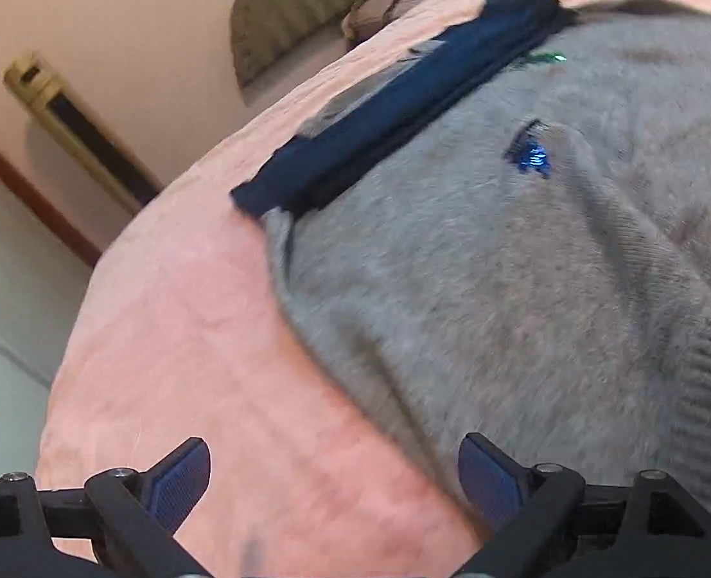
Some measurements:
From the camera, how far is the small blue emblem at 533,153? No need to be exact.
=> approximately 0.25 metres
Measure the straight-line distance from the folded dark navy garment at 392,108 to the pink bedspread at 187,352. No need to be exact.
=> approximately 0.26 metres
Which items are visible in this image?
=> Visible are a grey knitted garment with shiny blue and green decorations, a dark navy strip of fabric, a pink cloth, a gold-and-black elongated object, an olive-coloured fabric item, and a black gripper with two jaws.
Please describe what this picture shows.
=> The picture shows a grey knitted garment with a dark navy strip of fabric along one side, lying on a pink cloth surface, with the two jaws of a gripper visible at the bottom.
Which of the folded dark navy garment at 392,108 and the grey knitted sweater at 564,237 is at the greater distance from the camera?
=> the folded dark navy garment
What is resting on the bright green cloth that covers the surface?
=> The cloth covering the surface is pink rather than green, and a grey knitted garment rests on it.
